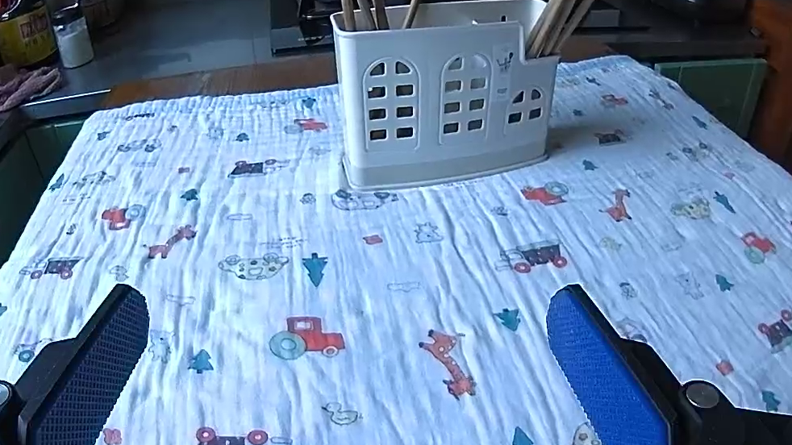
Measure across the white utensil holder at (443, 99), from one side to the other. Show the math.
Physical size ~ 15.6 cm
Opposite edges: (441, 3), (456, 179)
Apparent size = sqrt((456 - 441)**2 + (179 - 3)**2) = 177 px
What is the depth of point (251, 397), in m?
0.258
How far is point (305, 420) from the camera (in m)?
0.245
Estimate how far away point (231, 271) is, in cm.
34.8
